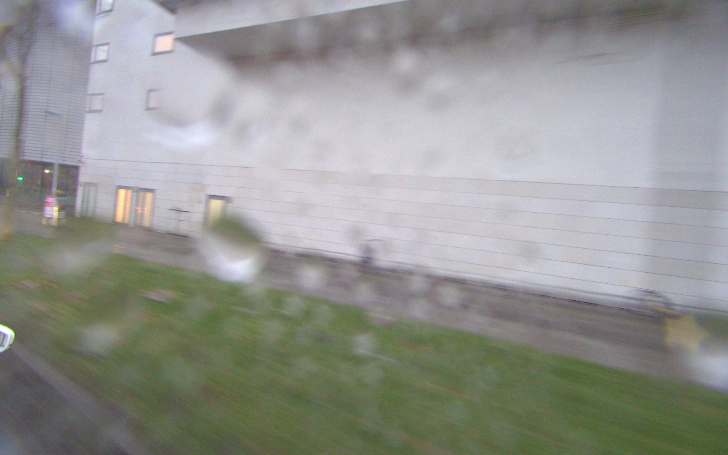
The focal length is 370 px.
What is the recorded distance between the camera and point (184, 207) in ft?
62.3

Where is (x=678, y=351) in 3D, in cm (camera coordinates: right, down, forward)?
(285, 100, 340)

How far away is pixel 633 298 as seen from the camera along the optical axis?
10680 millimetres

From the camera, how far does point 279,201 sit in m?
16.4

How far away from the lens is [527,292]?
38.7ft

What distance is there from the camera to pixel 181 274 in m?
7.44

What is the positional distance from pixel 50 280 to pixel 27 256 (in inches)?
110

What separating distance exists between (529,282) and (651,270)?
319cm

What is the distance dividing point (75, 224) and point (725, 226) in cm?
2628

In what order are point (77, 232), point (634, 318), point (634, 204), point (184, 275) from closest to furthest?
point (184, 275) → point (634, 318) → point (634, 204) → point (77, 232)

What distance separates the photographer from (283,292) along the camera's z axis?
22.1 ft

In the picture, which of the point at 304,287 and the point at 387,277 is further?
the point at 387,277

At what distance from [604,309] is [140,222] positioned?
21.7 metres

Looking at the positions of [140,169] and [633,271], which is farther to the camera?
[140,169]

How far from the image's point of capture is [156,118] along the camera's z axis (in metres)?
20.2

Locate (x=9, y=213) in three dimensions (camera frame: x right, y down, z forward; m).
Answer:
(-8.63, -0.56, 9.08)

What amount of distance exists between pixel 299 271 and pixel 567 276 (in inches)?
322

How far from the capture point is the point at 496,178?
12.5m

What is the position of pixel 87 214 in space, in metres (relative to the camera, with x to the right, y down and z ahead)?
(-16.87, -1.35, 22.72)

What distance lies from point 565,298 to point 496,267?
2185 mm

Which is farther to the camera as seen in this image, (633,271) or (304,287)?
(633,271)

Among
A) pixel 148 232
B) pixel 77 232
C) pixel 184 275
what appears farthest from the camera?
pixel 148 232

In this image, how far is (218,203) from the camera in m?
18.0
